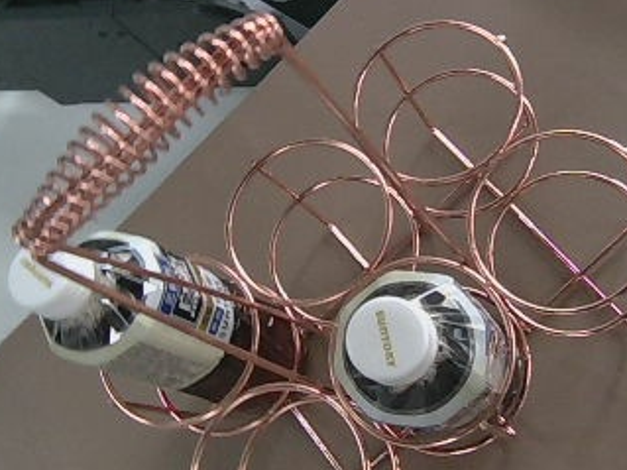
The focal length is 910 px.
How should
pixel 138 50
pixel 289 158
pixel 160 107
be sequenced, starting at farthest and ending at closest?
pixel 138 50
pixel 289 158
pixel 160 107

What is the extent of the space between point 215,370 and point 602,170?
0.251m

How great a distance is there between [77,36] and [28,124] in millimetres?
192

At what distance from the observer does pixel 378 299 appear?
11.12 inches

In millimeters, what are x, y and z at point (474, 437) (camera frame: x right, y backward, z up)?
(89, -505, -112)

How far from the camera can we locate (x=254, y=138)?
603 mm

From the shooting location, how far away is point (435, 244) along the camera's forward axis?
54.3cm

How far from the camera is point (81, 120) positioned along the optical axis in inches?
30.55

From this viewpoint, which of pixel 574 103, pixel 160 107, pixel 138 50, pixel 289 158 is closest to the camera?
pixel 160 107

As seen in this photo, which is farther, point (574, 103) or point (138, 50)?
point (138, 50)

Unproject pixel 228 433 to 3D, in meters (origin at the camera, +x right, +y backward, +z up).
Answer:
(-0.049, -0.547, -0.117)

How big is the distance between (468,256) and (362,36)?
169mm

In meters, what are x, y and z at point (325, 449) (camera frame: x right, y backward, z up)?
(0.007, -0.533, -0.124)

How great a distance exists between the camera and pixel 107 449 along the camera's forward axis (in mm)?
578

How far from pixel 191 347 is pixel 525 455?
8.11 inches

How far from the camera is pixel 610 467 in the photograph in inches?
18.88

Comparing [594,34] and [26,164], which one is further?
[26,164]

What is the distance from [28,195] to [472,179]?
1.308ft

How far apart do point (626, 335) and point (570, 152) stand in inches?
4.44

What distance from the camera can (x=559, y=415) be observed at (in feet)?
1.623

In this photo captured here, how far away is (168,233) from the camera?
0.605 meters

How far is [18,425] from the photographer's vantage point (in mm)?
602

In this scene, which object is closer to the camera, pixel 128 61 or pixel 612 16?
pixel 612 16
